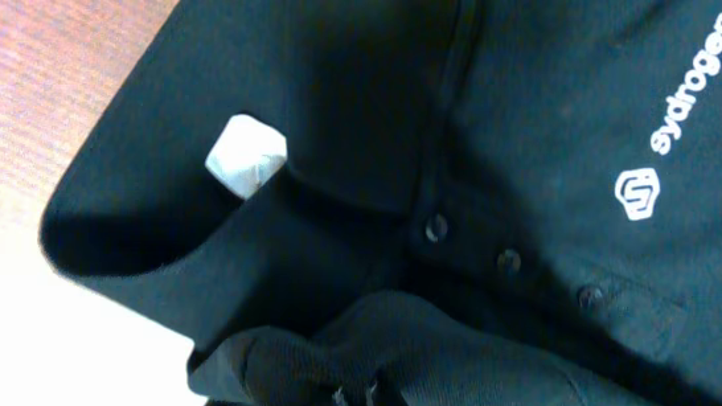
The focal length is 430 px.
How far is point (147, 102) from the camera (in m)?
0.158
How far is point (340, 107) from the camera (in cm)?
16.8
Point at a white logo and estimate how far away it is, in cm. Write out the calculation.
Location: (638, 183)
Edges: (637, 169), (637, 220)
Size in pixels = 220 - 169 = 51 px
True size ≈ 2.3 cm
Depth = focal length * true size / size in pixels = 430 * 2.3 / 51 = 19.4 cm
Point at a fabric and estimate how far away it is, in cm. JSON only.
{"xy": [479, 113], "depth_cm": 17.9}
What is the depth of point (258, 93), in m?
0.168
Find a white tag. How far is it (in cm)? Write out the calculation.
Location: (246, 158)
Edges: (228, 188), (266, 124)
Size in pixels = sqrt((266 - 228)^2 + (188 - 124)^2) = 74 px
True size ≈ 3.0 cm
Depth = focal length * true size / size in pixels = 430 * 3.0 / 74 = 17.4 cm
